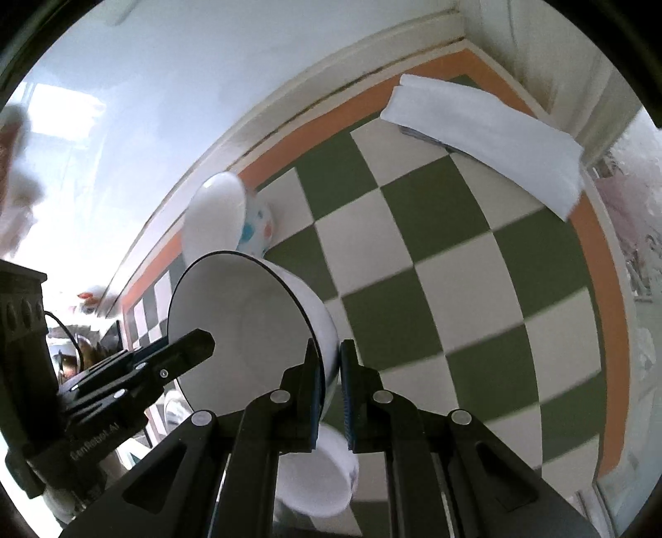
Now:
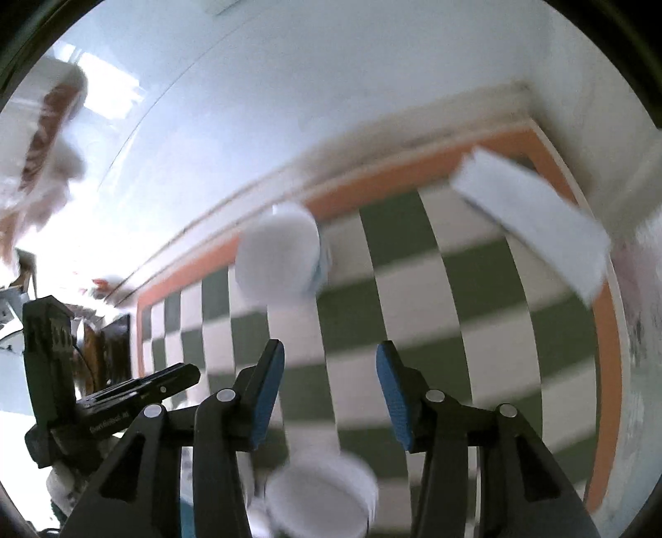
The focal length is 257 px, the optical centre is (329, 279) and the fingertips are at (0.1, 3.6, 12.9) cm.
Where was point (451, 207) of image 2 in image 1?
[386, 140]
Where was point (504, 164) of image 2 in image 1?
[436, 83]
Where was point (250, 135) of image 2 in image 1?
[177, 117]
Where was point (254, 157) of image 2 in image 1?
[188, 137]
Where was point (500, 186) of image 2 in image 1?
[433, 105]
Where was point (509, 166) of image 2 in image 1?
[442, 85]
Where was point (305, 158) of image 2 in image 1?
[236, 125]
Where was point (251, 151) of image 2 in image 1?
[183, 132]
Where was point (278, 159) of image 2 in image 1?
[210, 133]
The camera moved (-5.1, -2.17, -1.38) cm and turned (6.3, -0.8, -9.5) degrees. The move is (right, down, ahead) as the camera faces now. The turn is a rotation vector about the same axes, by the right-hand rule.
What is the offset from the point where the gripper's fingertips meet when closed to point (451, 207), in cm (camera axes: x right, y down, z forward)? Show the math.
Same point in image 1: (386, 140)
Lens distortion: too large to triangulate
Depth: about 24.0 cm
Right of the camera: about 12.7 cm
Down from the camera: about -7.6 cm
From the fingertips = (right, down, depth) - fingertips = (12.7, -7.6, 24.0) - (0.1, 3.6, 12.9) = (12.6, -11.2, 11.1) cm
Would closing now pinch that exact spot? no
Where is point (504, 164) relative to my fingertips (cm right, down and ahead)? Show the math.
Same point in image 1: (436, 83)
Lens distortion: too large to triangulate
Depth: about 19.6 cm
Right of the camera: about 17.7 cm
Down from the camera: about -11.7 cm
From the fingertips = (right, down, depth) - fingertips = (17.7, -11.7, 19.6) - (0.1, 3.6, 12.9) = (17.6, -15.3, 6.7) cm
Would closing now pinch that exact spot? no
